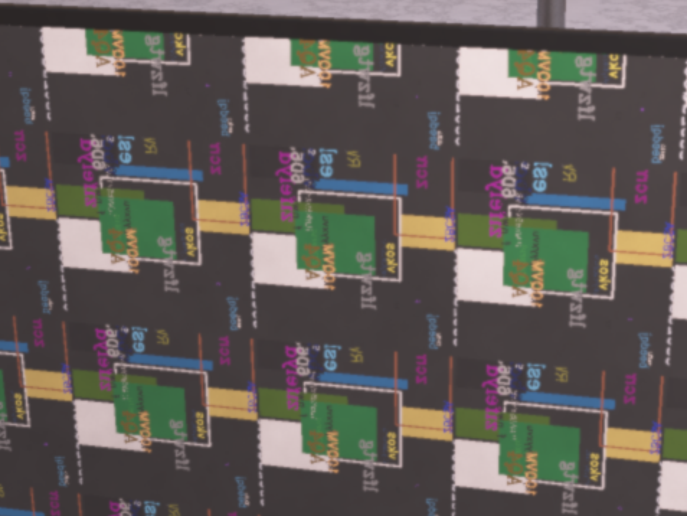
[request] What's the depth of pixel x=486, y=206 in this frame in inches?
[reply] About 25.1 in
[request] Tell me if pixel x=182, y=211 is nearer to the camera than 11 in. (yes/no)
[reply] No
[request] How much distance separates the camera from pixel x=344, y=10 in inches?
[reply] About 101.7 in
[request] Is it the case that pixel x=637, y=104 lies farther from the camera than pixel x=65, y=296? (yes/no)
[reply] No
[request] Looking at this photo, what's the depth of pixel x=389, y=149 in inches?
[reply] About 25.2 in
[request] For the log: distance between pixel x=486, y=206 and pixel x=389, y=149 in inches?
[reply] About 2.0 in
